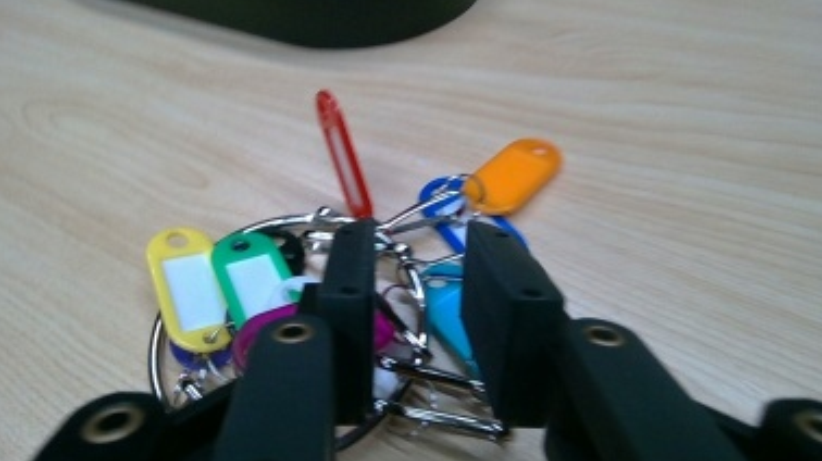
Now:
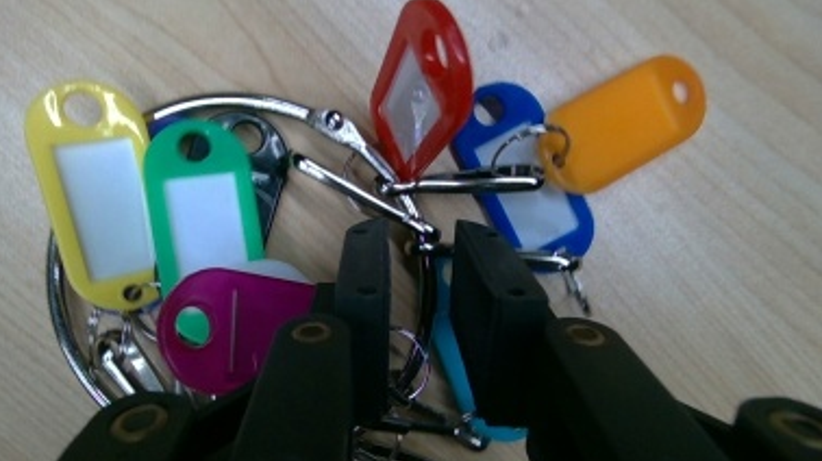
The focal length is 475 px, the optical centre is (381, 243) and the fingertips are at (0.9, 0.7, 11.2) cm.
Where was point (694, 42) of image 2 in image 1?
[535, 131]
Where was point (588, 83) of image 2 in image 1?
[481, 164]
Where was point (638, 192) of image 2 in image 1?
[547, 207]
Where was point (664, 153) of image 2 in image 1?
[550, 181]
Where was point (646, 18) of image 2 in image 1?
[500, 130]
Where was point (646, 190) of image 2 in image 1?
[552, 204]
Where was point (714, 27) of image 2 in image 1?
[542, 122]
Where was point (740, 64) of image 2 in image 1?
[570, 132]
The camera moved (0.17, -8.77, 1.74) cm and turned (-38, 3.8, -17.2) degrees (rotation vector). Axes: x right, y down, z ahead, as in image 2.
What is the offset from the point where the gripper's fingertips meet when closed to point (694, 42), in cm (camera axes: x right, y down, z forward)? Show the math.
Match in image 1: (535, 131)
Lens distortion: small
Without the rotation = (535, 131) rotated by (38, -3.8, 17.2) degrees = (663, -240)
Parallax in y = -240 - 42 = -282 px
Pixels from centre = -240 - 243 = -483 px
Depth = (focal length · move down - pixels from centre · move ahead) / parallax = (475 · (-8.77) - (-483) · 1.74) / (-282) = (-4165.75 - (-840.42)) / (-282) = -3325.33 / (-282) = 11.8 cm
Right of the camera ≈ 7.9 cm
Down from the camera ≈ -5.1 cm
From the fingertips = (right, down, depth) - fingertips = (7.9, -5.1, 11.8) - (0.9, 0.7, 11.2) = (7.0, -5.8, 0.6) cm
Would the fingertips close on that exact spot? no
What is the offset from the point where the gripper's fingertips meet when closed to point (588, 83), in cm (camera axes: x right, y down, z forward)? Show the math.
Match in image 1: (481, 164)
Lens distortion: small
Without the rotation = (481, 164) rotated by (38, -3.8, 17.2) degrees = (569, -209)
Parallax in y = -209 - 83 = -292 px
Pixels from centre = -209 - 243 = -452 px
Depth = (focal length · move down - pixels from centre · move ahead) / parallax = (475 · (-8.77) - (-452) · 1.74) / (-292) = (-4165.75 - (-786.48)) / (-292) = -3379.27 / (-292) = 11.6 cm
Right of the camera = (x - centre x) · depth / focal length = (588 - 381) · 11.6 / 475 = 5.1 cm
Down from the camera = (y - centre y) · depth / focal length = (83 - 243) · 11.6 / 475 = -3.9 cm
From the fingertips = (right, down, depth) - fingertips = (5.1, -3.9, 11.6) - (0.9, 0.7, 11.2) = (4.2, -4.6, 0.4) cm
Would the fingertips close on that exact spot? no
